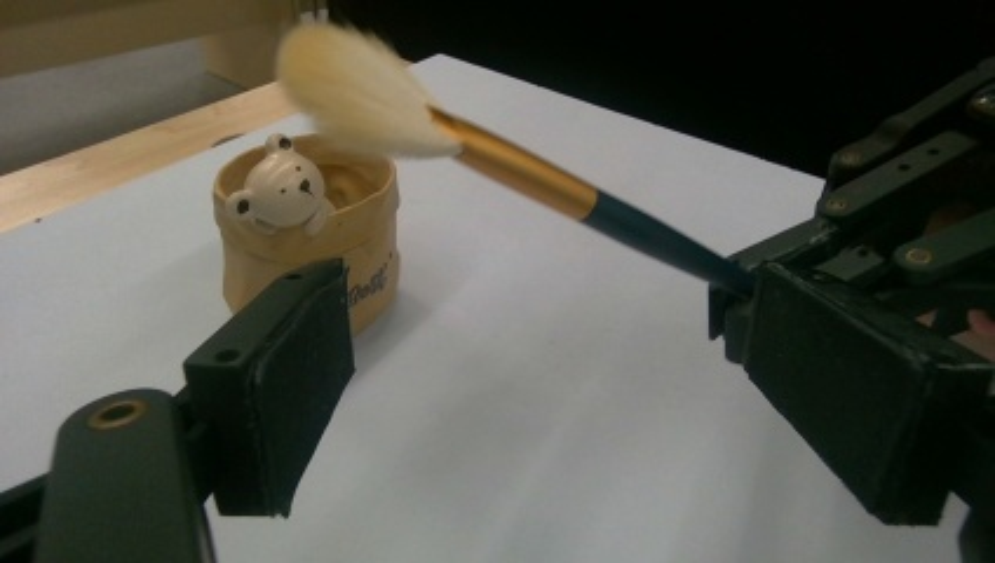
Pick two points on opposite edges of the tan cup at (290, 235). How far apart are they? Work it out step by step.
Actual size ≈ 7.2 cm
Endpoints: (221, 235), (395, 235)
Apparent size = 395 - 221 = 174 px
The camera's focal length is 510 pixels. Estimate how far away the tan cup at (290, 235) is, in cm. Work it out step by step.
Depth = focal length × actual size / apparent size = 510 × 7.2 / 174 = 21.1 cm
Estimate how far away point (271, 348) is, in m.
0.071
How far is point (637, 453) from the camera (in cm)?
22.6
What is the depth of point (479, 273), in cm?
30.3
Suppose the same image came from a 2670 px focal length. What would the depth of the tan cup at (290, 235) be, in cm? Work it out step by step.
Depth = focal length × actual size / apparent size = 2670 × 7.2 / 174 = 110.5 cm
